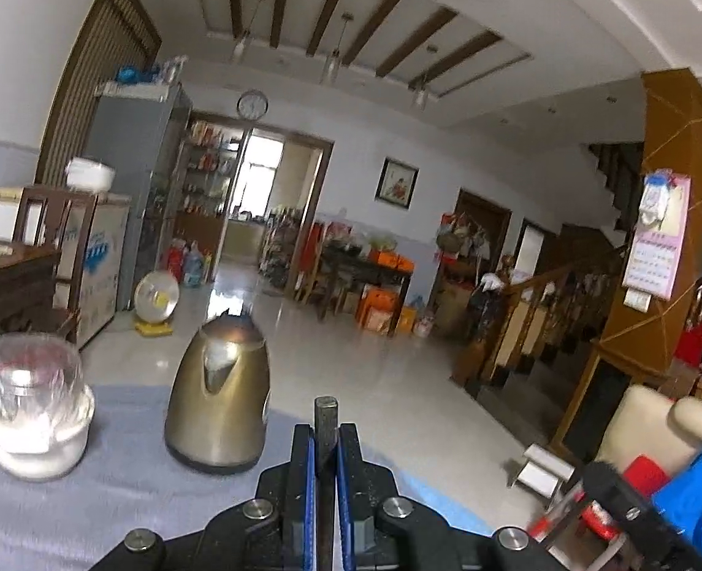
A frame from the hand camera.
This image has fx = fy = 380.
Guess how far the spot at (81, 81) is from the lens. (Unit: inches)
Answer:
73.2 inches.
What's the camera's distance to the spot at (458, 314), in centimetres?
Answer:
474.3 centimetres.
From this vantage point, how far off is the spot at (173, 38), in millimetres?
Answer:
3064 millimetres.
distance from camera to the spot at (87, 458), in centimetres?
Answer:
38.3 centimetres.
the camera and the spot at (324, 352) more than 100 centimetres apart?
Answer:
Yes.
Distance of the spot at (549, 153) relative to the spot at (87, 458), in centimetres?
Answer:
602.3 centimetres.
